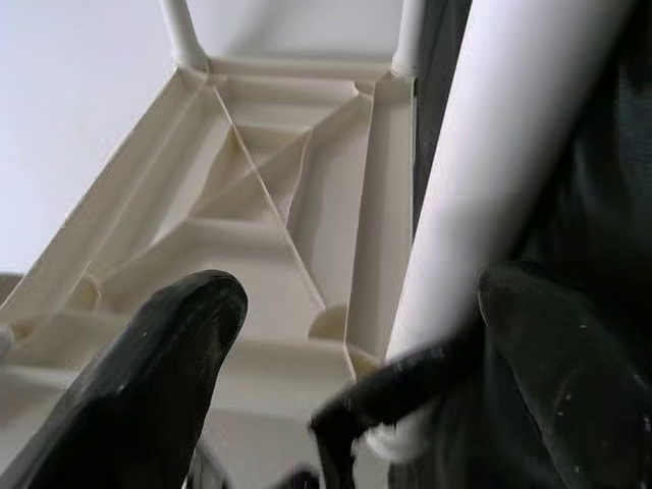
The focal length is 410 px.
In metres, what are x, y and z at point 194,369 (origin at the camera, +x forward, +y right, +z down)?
(0.072, -0.023, 0.023)

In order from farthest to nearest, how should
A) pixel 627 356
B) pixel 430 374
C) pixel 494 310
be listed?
pixel 430 374, pixel 494 310, pixel 627 356

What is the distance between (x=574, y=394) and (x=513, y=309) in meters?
0.022

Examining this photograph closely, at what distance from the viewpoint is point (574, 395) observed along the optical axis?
0.217 feet

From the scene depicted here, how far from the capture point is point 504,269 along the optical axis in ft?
0.306

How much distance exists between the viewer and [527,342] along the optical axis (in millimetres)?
79

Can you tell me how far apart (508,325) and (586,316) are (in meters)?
0.022

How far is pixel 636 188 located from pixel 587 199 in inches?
0.47

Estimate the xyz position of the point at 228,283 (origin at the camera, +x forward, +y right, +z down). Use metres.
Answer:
(0.092, -0.022, 0.010)

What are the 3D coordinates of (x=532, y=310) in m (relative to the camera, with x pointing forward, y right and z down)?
(0.078, 0.039, 0.013)

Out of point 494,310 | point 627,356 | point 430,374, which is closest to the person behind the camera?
point 627,356

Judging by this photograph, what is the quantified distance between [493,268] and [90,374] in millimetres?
85

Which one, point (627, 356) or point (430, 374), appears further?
point (430, 374)

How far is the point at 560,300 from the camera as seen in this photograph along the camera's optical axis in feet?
0.237

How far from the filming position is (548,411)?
7.2 cm

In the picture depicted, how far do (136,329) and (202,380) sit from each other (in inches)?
0.65

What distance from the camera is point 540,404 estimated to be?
0.075 meters

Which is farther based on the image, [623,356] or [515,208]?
[515,208]

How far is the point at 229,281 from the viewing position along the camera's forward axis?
94 mm

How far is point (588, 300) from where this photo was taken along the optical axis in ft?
0.230

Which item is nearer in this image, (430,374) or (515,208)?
(515,208)

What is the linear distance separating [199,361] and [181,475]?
0.061 feet

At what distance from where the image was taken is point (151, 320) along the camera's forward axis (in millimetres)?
69
